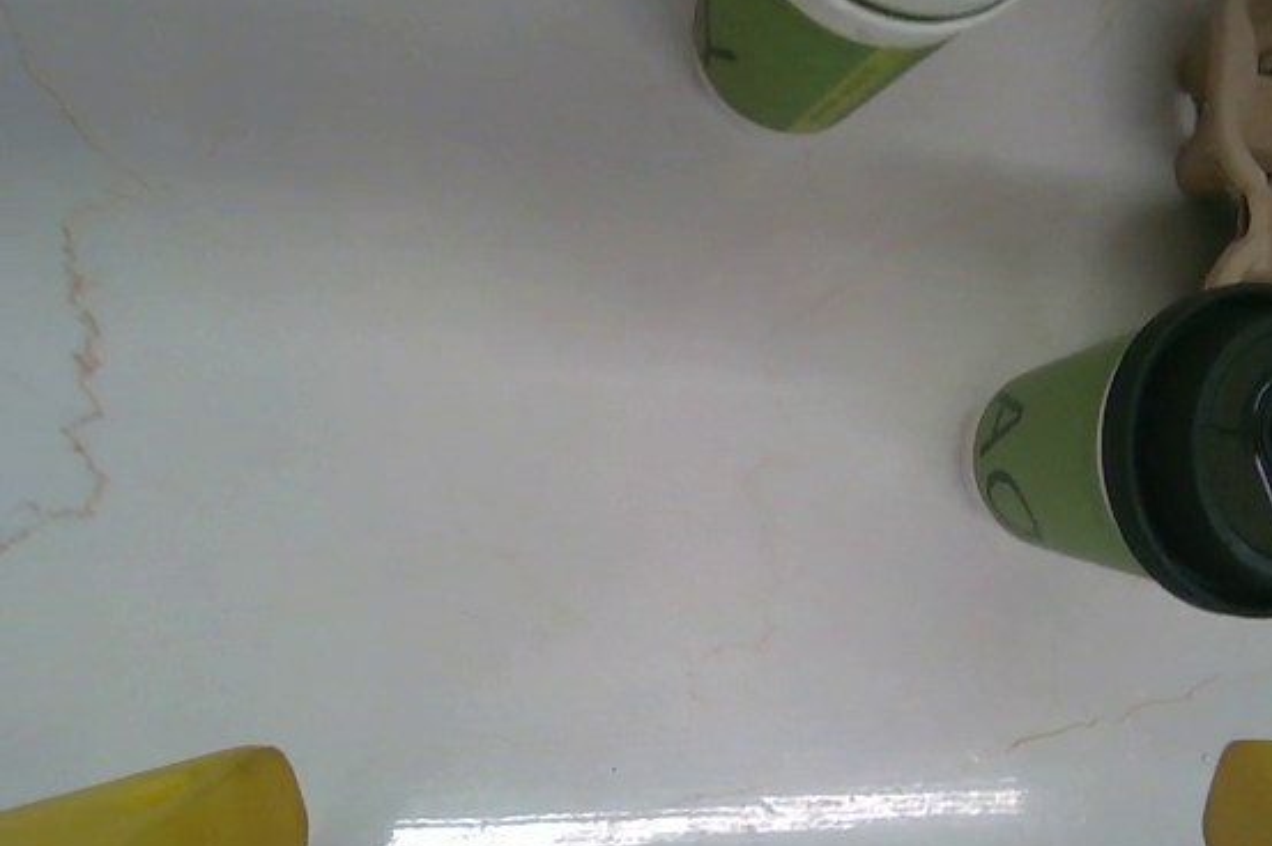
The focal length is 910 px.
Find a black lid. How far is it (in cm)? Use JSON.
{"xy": [1254, 442], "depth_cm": 22.2}
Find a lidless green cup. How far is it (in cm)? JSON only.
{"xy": [790, 51], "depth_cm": 24.9}
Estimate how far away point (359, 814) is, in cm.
27.9
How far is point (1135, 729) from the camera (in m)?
0.35
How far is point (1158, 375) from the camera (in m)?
0.23
